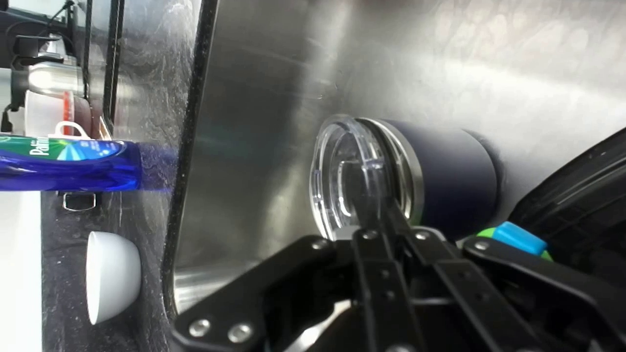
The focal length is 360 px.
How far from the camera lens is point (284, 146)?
420mm

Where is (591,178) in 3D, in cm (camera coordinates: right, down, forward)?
(13.9, 0.0, 17.9)

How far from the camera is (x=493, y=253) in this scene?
11.6cm

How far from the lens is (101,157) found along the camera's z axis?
455 mm

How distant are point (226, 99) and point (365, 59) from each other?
0.143 meters

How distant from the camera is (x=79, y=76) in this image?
999mm

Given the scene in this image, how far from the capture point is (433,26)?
0.295 meters

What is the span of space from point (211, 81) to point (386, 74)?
0.166 m

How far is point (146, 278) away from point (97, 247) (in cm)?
7.4

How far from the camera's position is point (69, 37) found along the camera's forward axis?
4.551ft

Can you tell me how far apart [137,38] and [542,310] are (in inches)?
21.82

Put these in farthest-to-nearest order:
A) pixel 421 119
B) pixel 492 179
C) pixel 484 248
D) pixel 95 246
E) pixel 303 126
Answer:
pixel 95 246
pixel 303 126
pixel 421 119
pixel 492 179
pixel 484 248

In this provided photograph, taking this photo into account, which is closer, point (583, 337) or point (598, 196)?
point (583, 337)

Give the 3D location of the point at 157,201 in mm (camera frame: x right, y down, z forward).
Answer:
(-183, 28, 422)

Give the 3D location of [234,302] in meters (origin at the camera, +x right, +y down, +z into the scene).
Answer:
(-0.020, 0.032, 0.092)

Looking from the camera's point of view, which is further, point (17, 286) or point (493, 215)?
point (17, 286)

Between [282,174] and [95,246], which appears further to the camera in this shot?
[95,246]

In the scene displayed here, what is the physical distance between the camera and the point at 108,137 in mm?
704

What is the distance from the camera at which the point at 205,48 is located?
12.92 inches

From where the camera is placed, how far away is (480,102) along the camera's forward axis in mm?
266

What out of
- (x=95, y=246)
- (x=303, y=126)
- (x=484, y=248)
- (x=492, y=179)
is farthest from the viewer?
(x=95, y=246)

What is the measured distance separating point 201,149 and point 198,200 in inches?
2.39

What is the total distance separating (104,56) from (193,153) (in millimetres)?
547
